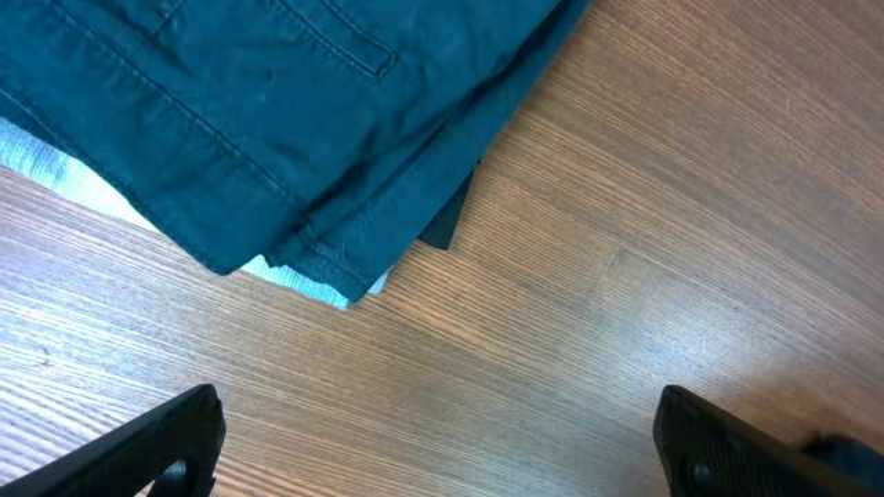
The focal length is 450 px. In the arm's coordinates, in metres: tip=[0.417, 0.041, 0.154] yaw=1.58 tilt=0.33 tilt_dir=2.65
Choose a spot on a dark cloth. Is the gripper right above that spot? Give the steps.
Dark cloth: pixel (286, 122)
Where the gripper would land: (394, 261)
Error right in the picture ≈ -0.043 m
Error up in the picture ≈ 0.067 m
Picture right, in the arm's axes = (cos(yaw), sin(yaw)) = (cos(1.58), sin(1.58)) = (-0.009, 1.000)
Picture up, in the arm's axes = (-sin(yaw), cos(yaw)) = (-1.000, -0.009)
Move = error right × picture right + error up × picture up = -0.043 × (-0.009, 1.000) + 0.067 × (-1.000, -0.009) = (-0.067, -0.044) m
Target = tip + move = (0.417, 0.041) + (-0.067, -0.044) = (0.350, -0.003) m
Length of the move = √((-0.067)² + (-0.044)²) = 0.080 m
Lined up (within 0.02 m)? 0.080 ≥ 0.02, so no
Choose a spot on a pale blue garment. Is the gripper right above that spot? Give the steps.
Pale blue garment: pixel (29, 156)
Where the gripper would land: (394, 261)
Error right in the picture ≈ -0.163 m
Error up in the picture ≈ 0.057 m
Picture right, in the arm's axes = (cos(yaw), sin(yaw)) = (cos(1.58), sin(1.58)) = (-0.009, 1.000)
Picture up, in the arm's axes = (-sin(yaw), cos(yaw)) = (-1.000, -0.009)
Move = error right × picture right + error up × picture up = -0.163 × (-0.009, 1.000) + 0.057 × (-1.000, -0.009) = (-0.056, -0.164) m
Target = tip + move = (0.417, 0.041) + (-0.056, -0.164) = (0.361, -0.123) m
Length of the move = √((-0.056)² + (-0.164)²) = 0.173 m
Lined up (within 0.02 m)? 0.173 ≥ 0.02, so no
